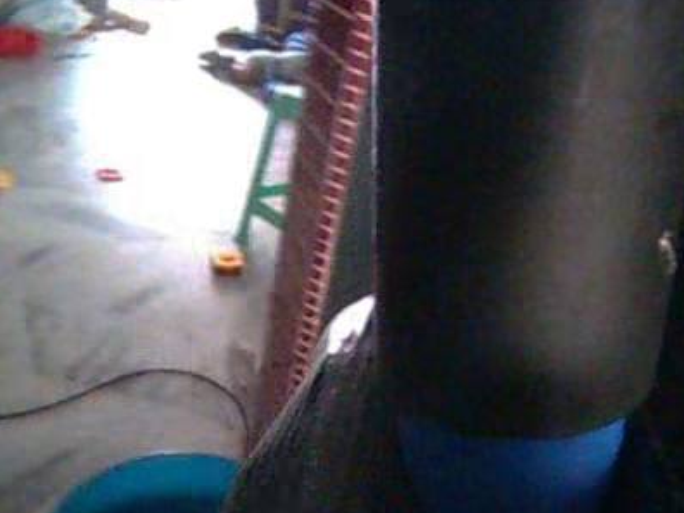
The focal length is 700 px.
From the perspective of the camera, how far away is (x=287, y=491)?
0.06 meters

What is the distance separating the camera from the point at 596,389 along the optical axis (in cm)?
6.0

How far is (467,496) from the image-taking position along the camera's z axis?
0.06 metres

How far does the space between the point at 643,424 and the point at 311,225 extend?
857mm

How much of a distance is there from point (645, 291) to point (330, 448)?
0.104 feet

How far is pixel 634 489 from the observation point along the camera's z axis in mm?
59

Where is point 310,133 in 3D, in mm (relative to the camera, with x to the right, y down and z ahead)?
(-39, -157, 921)

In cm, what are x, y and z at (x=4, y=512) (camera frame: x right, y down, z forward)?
(-46.7, 35.7, 101.7)

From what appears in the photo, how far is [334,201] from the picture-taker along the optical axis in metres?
0.85

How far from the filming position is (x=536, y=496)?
0.06 m

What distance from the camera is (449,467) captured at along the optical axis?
0.06m

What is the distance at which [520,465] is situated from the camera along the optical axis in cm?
5.9

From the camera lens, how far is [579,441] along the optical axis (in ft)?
0.20

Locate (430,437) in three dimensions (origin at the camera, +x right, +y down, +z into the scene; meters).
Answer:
(0.008, 0.016, 0.060)
